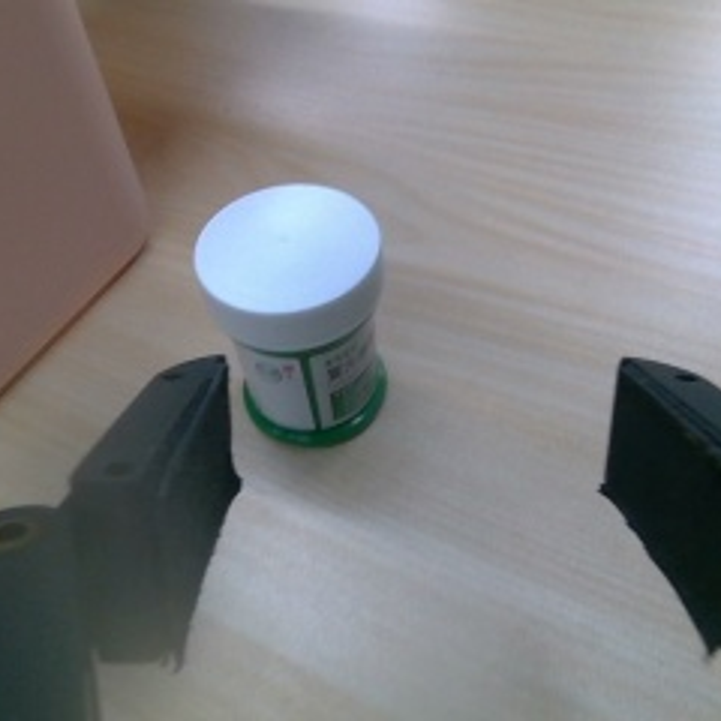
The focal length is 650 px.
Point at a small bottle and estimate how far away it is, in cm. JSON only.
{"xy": [289, 241], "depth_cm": 13.7}
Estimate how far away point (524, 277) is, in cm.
20.0
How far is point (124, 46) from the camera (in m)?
0.305
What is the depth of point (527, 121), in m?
0.250
